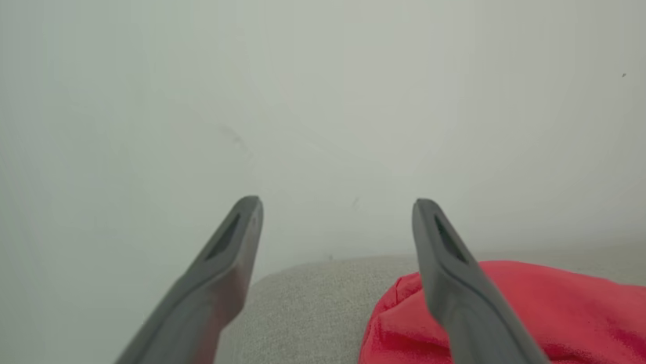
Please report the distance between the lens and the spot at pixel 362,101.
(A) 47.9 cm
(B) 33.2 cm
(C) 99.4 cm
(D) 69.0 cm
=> (A) 47.9 cm
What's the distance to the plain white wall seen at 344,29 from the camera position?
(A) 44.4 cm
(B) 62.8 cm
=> (A) 44.4 cm
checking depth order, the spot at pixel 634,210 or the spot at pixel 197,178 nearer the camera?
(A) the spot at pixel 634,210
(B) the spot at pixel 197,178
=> (B) the spot at pixel 197,178
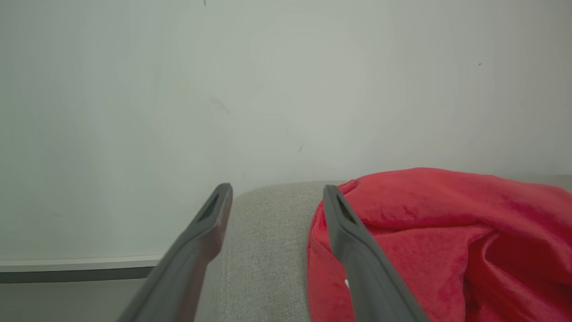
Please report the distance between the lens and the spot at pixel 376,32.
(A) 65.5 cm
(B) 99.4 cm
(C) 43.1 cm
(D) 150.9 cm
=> (C) 43.1 cm
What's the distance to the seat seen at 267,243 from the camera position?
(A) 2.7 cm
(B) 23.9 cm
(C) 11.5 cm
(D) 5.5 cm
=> (B) 23.9 cm
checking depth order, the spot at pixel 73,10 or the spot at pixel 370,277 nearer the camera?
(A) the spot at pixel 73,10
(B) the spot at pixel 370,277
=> (B) the spot at pixel 370,277
